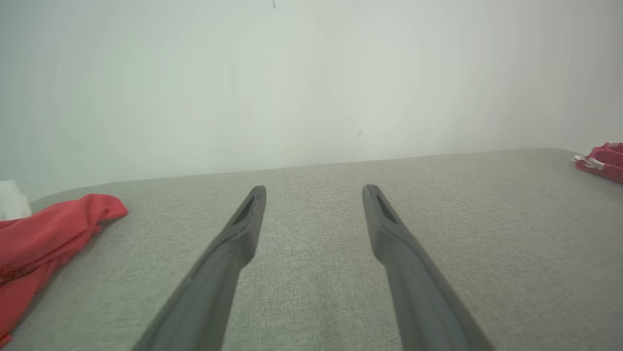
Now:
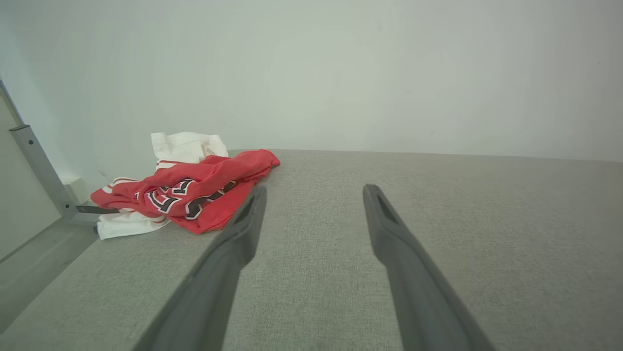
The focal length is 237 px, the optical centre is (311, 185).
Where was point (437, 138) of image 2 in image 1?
[360, 140]
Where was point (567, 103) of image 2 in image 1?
[484, 91]
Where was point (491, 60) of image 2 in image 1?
[407, 47]
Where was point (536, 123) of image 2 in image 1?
[457, 114]
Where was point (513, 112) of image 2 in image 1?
[434, 105]
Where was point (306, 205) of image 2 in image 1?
[144, 304]
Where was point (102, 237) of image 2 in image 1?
out of view
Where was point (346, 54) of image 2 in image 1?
[234, 42]
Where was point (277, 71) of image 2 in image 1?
[139, 69]
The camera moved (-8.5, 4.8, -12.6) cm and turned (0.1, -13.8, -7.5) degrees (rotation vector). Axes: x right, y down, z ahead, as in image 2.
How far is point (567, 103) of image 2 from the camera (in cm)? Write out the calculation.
In image 1: (484, 91)
Lens distortion: too large to triangulate
Depth by eye ≈ 57.8 cm
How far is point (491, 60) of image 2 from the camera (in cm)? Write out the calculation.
In image 1: (407, 47)
Lens distortion: too large to triangulate
Depth by eye ≈ 55.1 cm
